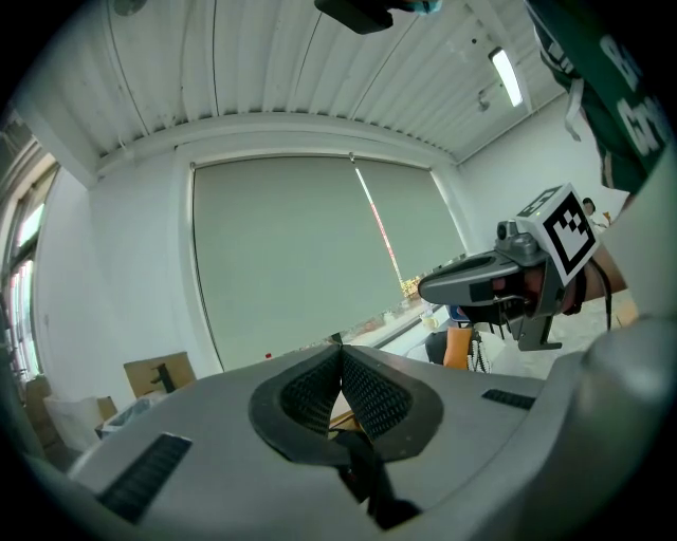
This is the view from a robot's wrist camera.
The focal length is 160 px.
(1) In three-dimensional space, how far apart are pixel (416,163) and pixel (438,215)?
A) 105 cm
B) 152 cm
Solution: A)
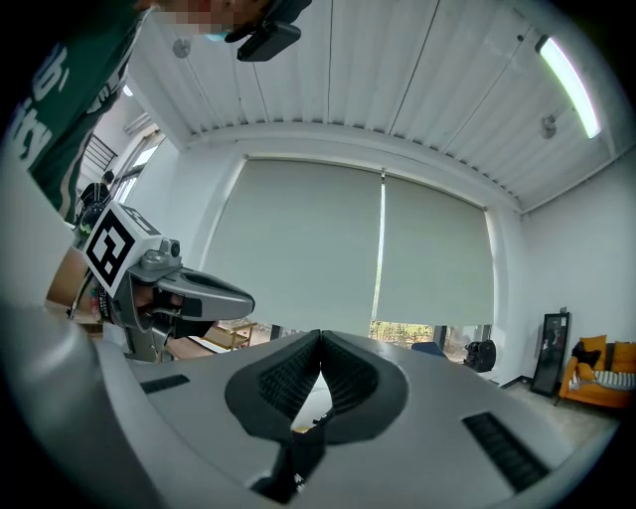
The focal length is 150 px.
(2) In three-dimensional space, how far apart are pixel (210,168) and pixel (405,325)?
A) 142 cm
B) 311 cm
C) 65 cm
Solution: B)
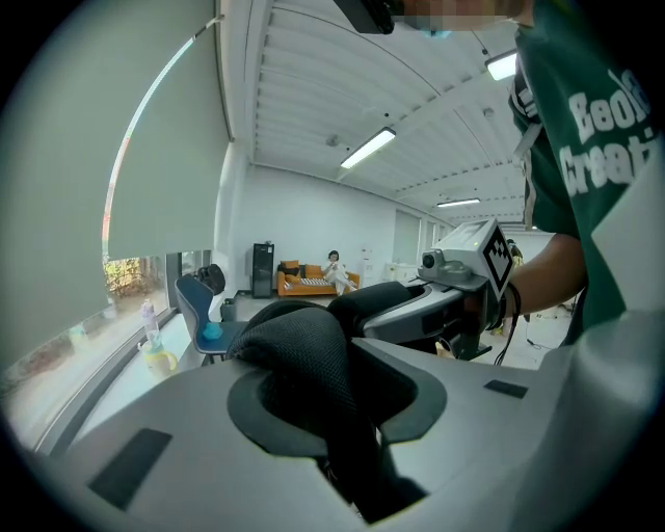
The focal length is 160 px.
(3) In three-dimensional space, how far apart are pixel (406,174) and pixel (299,193)?
A) 277 cm
B) 1057 cm
C) 541 cm
Solution: A)
